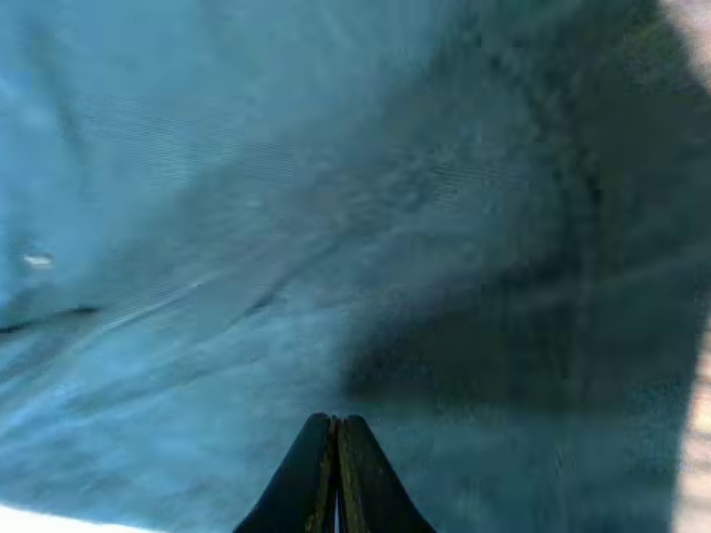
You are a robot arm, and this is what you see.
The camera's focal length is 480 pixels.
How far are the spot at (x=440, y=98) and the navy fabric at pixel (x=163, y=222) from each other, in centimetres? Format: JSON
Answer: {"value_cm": 6.9}
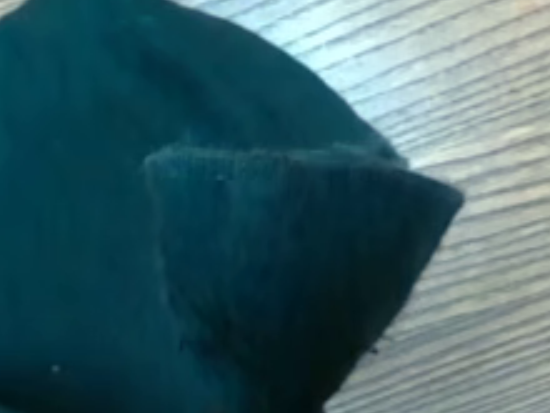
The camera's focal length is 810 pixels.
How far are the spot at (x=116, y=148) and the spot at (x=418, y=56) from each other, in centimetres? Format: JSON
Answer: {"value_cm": 14.3}
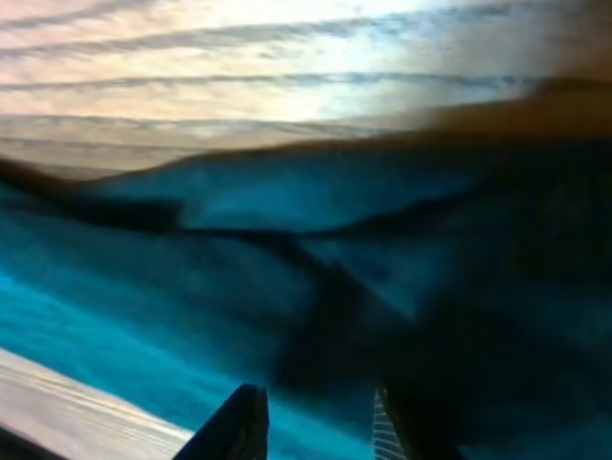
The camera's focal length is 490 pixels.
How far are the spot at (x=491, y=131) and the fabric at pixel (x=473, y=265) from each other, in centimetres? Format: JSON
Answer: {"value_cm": 2.8}
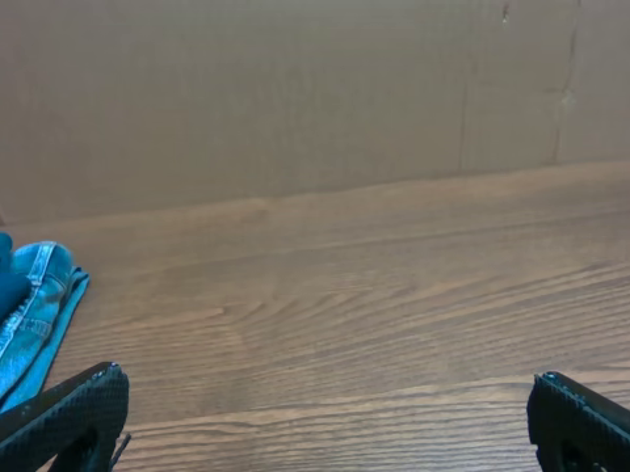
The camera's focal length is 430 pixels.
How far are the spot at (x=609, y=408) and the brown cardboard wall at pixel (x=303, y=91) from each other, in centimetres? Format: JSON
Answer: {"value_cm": 54.3}
